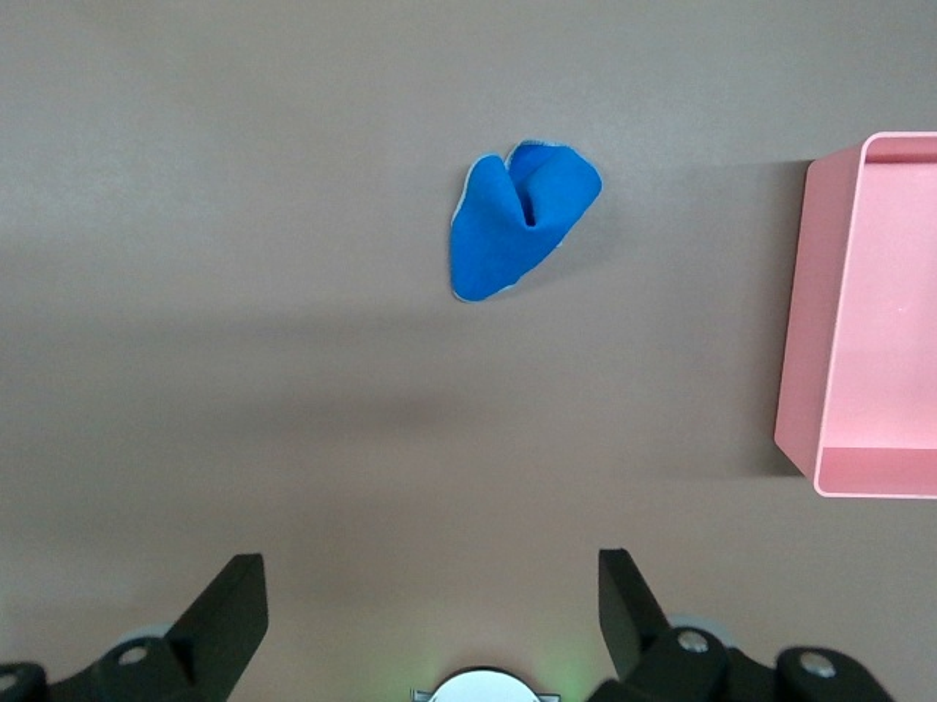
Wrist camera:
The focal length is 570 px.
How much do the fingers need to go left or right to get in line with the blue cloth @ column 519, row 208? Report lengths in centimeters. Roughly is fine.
Right 5 centimetres.
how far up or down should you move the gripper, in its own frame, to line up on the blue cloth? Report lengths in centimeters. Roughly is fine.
Up 15 centimetres.
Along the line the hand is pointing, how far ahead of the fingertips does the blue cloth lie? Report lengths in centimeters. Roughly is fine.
Roughly 35 centimetres.
